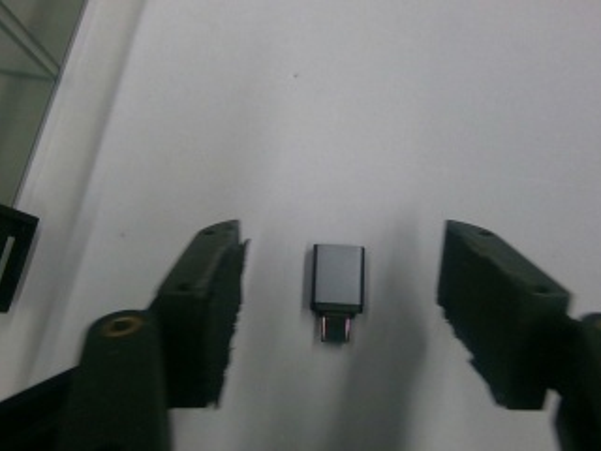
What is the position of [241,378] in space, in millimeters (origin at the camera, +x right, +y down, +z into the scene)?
(-16, 43, 114)

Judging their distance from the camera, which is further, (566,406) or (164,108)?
(164,108)

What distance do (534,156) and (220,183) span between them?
100 mm

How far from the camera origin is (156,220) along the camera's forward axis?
123mm

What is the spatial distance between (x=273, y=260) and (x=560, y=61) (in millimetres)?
118

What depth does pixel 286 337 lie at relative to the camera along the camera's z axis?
116mm

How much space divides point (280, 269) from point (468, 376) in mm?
61

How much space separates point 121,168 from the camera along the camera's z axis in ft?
0.416

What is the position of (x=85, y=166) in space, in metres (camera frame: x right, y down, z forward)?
(-0.067, -0.018, 0.127)

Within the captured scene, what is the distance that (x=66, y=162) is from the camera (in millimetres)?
127

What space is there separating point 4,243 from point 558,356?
0.127 m

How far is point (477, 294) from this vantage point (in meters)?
0.080

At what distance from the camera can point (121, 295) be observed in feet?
0.389

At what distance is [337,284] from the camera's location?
4.43 inches

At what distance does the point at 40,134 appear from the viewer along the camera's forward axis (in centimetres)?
12.6

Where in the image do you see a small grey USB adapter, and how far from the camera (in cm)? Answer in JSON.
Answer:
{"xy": [339, 280], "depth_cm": 11.3}

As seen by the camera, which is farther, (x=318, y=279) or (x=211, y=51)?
(x=211, y=51)

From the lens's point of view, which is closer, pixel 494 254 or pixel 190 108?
pixel 494 254
